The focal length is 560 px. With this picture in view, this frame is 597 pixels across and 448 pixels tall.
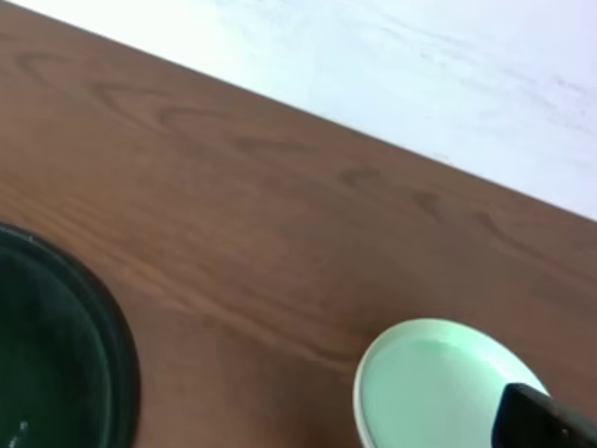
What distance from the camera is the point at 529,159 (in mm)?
713

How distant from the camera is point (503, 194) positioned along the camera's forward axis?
74.0 cm

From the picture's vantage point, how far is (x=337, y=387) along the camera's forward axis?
19.98 inches

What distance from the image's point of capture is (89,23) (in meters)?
0.73

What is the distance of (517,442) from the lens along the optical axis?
0.10 m

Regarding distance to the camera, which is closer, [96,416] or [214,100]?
[96,416]

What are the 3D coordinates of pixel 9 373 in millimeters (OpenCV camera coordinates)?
(-237, 124, 424)

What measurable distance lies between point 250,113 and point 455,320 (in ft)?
1.14

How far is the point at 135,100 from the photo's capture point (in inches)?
26.62

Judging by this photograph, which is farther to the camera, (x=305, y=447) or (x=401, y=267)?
(x=401, y=267)

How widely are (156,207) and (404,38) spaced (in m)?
0.33

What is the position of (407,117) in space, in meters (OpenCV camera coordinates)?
(0.131, -0.131, 0.712)

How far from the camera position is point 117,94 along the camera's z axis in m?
0.67

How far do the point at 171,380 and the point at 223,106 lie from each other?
1.234ft

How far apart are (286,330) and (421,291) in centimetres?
16.0

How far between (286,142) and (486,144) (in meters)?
0.24

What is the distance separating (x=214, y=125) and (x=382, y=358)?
1.126 ft

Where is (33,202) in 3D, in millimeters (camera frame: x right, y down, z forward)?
(-273, -22, 538)

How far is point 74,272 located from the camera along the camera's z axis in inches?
19.17

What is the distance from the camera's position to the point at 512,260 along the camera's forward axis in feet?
2.19

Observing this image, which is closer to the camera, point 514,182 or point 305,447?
point 305,447
